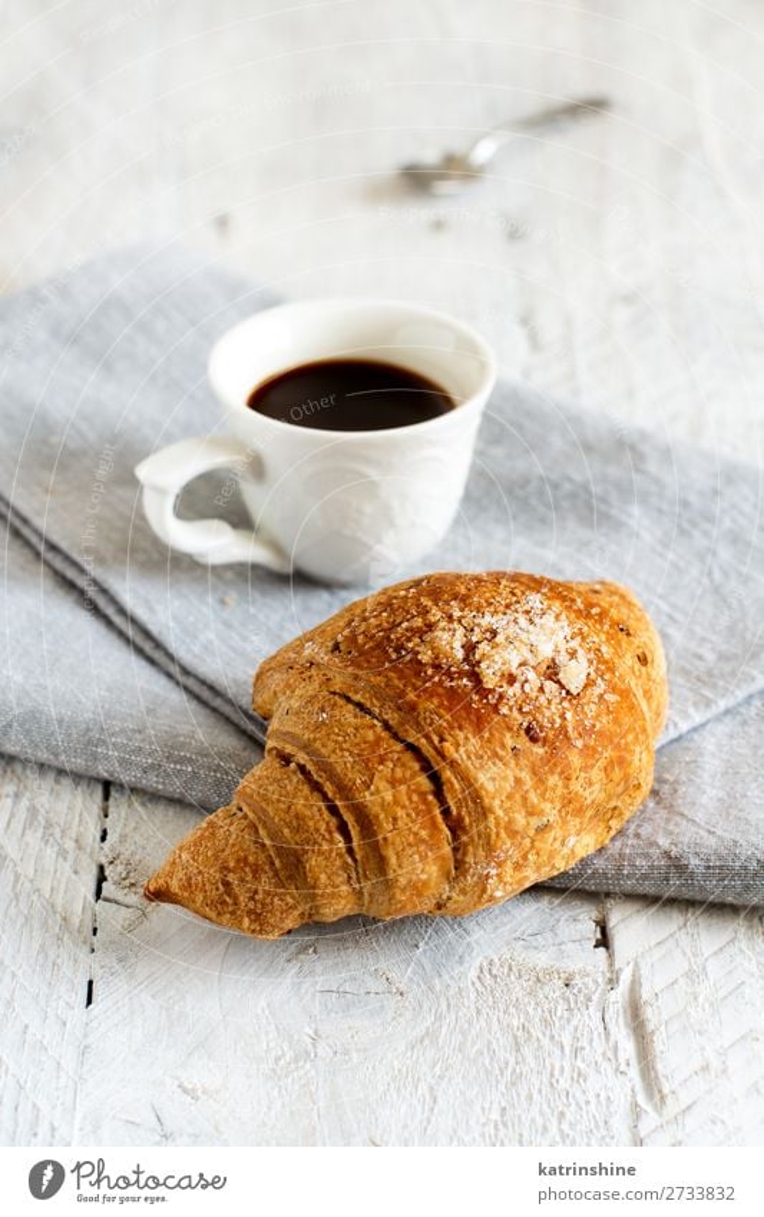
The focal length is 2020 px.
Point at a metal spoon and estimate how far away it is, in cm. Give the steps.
Pixel: (489, 146)
Opposite edges: (412, 185), (607, 98)
Span in the image = √((607 - 412)² + (185 - 98)²) = 214 px
True span ≈ 8.4 cm
Depth = focal length · true span / span in the image = 2020 · 8.4 / 214 = 79.3 cm
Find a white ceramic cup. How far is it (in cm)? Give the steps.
Pixel: (330, 469)
Opposite edges: (166, 541), (490, 351)
Span in the image = √((490 - 166)² + (541 - 351)²) = 376 px
True span ≈ 10.3 cm
Depth = focal length · true span / span in the image = 2020 · 10.3 / 376 = 55.3 cm
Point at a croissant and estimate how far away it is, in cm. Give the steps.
Pixel: (435, 756)
Opposite edges: (151, 898), (658, 640)
Span in the image = √((658 - 151)² + (898 - 640)²) = 569 px
True span ≈ 13.0 cm
Depth = focal length · true span / span in the image = 2020 · 13.0 / 569 = 46.2 cm
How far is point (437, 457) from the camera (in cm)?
54.4
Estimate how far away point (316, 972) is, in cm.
47.1
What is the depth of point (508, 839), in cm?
45.7
